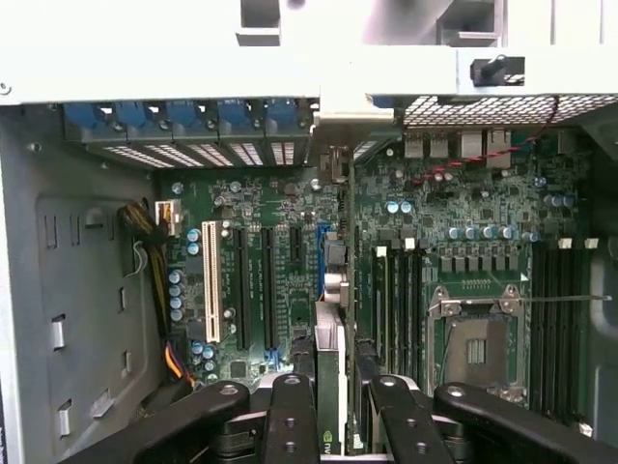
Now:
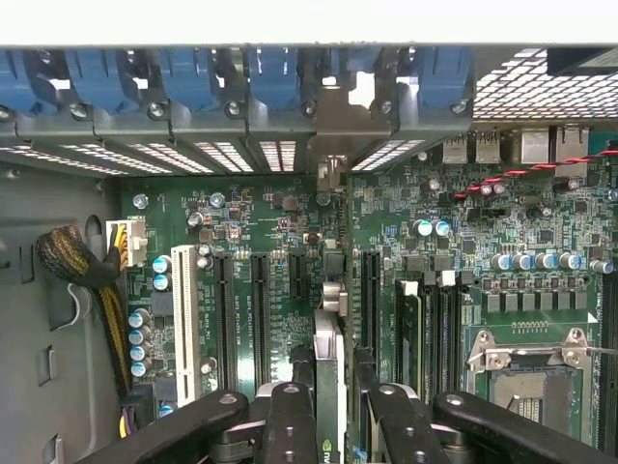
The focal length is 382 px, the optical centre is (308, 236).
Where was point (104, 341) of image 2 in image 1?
[151, 293]
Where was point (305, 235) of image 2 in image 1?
[302, 213]
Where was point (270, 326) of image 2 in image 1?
[276, 283]
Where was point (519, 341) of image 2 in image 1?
[468, 295]
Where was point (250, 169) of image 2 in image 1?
[261, 163]
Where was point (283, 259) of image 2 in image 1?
[285, 231]
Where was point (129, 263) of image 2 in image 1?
[172, 233]
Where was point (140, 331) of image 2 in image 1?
[178, 286]
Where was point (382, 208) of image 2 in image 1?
[361, 192]
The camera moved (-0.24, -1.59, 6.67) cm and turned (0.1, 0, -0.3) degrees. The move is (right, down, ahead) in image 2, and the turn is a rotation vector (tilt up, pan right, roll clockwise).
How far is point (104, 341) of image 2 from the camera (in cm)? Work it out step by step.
Same point in image 1: (151, 293)
Lens distortion: small
Corrected for the turn = (151, 293) rotated by (-0.1, 0, 0.3) degrees = (151, 293)
Disparity in y = 293 − 341 = -48 px
Pixels from centre = 293 − 236 = 57 px
Depth = (focal length × move down − pixels from centre × move ahead) ÷ disparity = (382 × (-1.59) − 57 × 6.67) ÷ (-48) = (-607.38 − 380.19) ÷ (-48) = -987.57 ÷ (-48) = 20.6 cm
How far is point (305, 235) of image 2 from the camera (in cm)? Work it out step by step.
Same point in image 1: (302, 213)
Lens distortion: small
Corrected for the turn = (302, 213) rotated by (-0.1, 0, 0.3) degrees = (302, 214)
Disparity in y = 214 − 235 = -21 px
Pixels from centre = 214 − 236 = -22 px
Depth = (focal length × move down − pixels from centre × move ahead) ÷ disparity = (382 × (-1.59) − (-22) × 6.67) ÷ (-21) = (-607.38 − (-146.74)) ÷ (-21) = -460.64 ÷ (-21) = 21.9 cm
